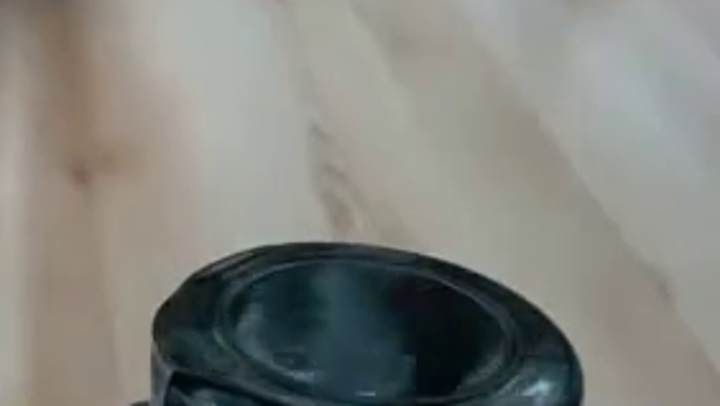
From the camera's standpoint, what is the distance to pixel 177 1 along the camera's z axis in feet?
1.402

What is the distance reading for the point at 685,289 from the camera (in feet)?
0.922

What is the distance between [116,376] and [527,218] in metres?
0.154

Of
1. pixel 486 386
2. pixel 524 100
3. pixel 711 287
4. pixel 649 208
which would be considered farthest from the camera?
pixel 524 100

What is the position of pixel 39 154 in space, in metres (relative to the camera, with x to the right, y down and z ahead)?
(-0.136, -0.021, 0.340)

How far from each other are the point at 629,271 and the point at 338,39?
0.582ft

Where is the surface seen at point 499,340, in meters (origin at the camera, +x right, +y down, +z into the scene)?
(0.016, 0.016, 0.095)

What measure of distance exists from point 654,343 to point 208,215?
16.0 centimetres

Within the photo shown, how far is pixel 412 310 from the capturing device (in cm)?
10.1

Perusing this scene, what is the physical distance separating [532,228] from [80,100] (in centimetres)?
20.5

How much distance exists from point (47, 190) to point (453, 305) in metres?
0.261

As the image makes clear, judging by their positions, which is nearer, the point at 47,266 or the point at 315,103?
the point at 47,266

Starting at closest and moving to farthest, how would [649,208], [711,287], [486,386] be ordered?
[486,386] < [711,287] < [649,208]

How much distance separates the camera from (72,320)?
0.273 meters

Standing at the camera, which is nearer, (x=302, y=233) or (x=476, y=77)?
(x=302, y=233)

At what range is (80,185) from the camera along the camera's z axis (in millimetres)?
325

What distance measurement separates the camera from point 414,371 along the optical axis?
0.091 metres

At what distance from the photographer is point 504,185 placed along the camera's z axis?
1.049 feet

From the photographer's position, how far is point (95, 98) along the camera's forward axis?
1.210 ft

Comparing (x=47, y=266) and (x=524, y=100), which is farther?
(x=524, y=100)

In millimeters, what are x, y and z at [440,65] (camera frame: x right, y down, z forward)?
(34, -60, 379)

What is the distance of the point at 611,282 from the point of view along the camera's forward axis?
28.4 cm
